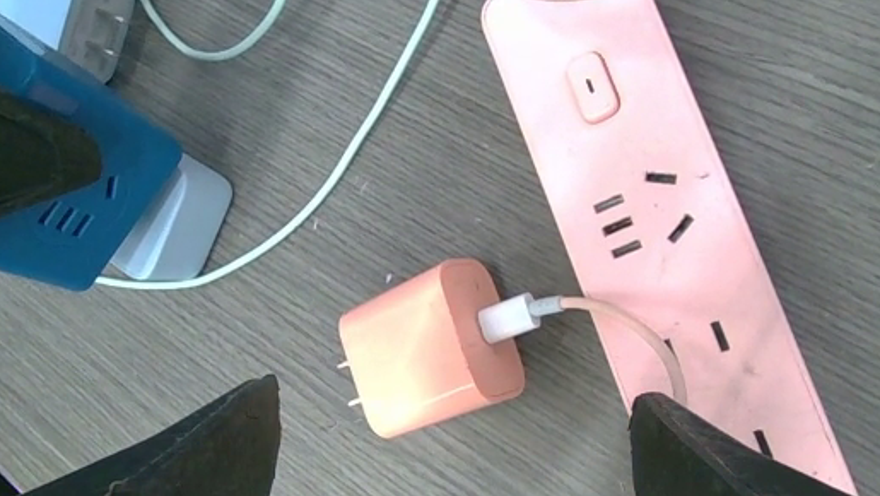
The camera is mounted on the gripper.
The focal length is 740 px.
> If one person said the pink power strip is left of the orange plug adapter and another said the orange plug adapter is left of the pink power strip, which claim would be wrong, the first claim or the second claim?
The first claim
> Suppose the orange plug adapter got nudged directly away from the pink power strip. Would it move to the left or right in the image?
Left
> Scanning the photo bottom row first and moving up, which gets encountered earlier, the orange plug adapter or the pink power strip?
The orange plug adapter
